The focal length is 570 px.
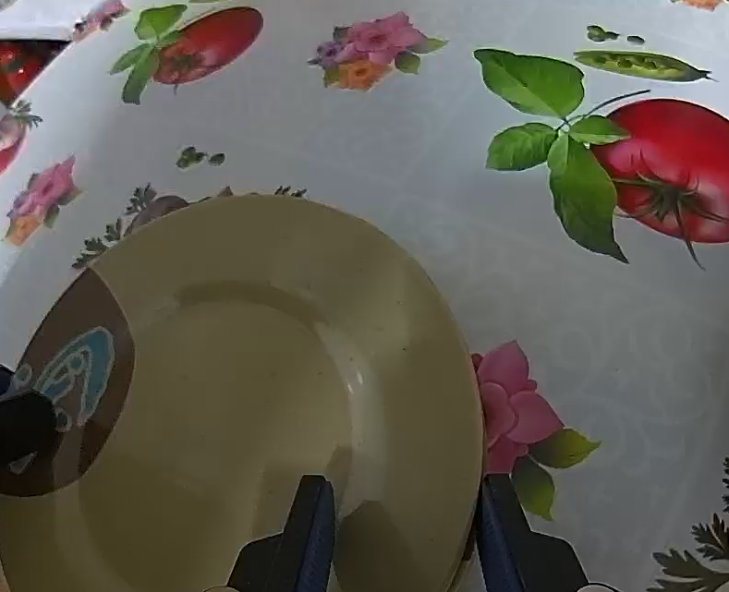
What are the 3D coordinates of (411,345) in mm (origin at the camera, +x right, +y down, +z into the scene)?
(11, 12, 133)

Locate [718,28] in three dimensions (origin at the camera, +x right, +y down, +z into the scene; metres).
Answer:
(0.159, -0.128, 0.204)

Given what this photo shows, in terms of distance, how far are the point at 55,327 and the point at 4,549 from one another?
0.07 metres

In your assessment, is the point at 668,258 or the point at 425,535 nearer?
the point at 425,535

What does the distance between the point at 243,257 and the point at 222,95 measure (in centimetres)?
13.2

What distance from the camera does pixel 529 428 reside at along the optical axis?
5.76 inches

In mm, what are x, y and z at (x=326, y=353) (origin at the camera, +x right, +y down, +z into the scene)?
(-10, 14, 144)

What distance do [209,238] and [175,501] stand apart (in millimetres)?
77

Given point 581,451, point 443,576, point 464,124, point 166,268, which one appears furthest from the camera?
point 464,124

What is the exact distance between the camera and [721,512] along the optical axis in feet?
0.40

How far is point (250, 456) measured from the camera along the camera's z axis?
0.14m

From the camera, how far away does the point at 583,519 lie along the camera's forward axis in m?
0.13

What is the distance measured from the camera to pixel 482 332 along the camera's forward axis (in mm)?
164

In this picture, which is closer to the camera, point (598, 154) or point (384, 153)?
point (598, 154)

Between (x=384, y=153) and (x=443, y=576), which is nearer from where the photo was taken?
(x=443, y=576)

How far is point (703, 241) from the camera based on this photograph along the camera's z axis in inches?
6.24

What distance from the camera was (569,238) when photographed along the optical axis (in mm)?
171

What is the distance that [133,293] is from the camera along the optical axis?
0.550 feet

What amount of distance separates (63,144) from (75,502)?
0.718ft

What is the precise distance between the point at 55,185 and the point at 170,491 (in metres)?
0.20

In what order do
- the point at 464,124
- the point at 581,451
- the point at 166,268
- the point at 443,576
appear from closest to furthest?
1. the point at 443,576
2. the point at 581,451
3. the point at 166,268
4. the point at 464,124

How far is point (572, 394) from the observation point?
0.485ft

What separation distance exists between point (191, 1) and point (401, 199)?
9.37 inches
